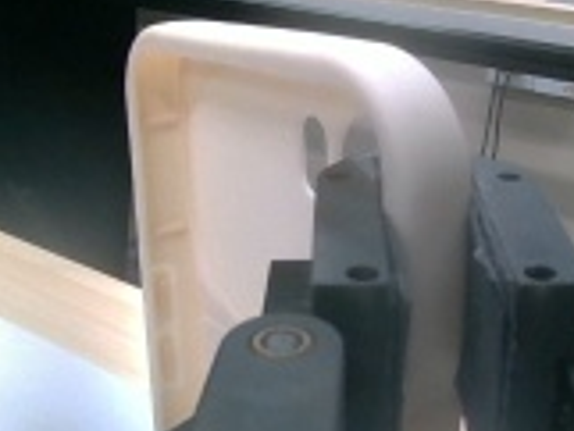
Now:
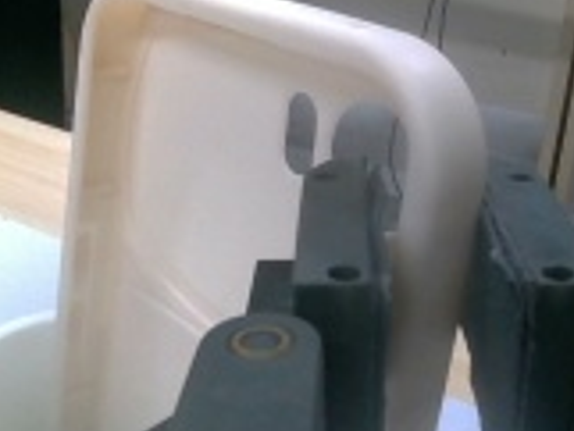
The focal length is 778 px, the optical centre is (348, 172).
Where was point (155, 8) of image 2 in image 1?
moved
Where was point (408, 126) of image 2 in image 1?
moved
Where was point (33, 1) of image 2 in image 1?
[110, 148]
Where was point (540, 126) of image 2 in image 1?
out of view
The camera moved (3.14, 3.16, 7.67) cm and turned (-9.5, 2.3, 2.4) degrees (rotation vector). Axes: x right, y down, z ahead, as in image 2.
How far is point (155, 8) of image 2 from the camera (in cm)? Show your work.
Match in image 1: it moved, so can't triangulate
Depth ≈ 12.1 cm
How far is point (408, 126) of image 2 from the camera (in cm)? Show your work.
Match in image 1: it moved, so can't triangulate
Depth ≈ 8.9 cm
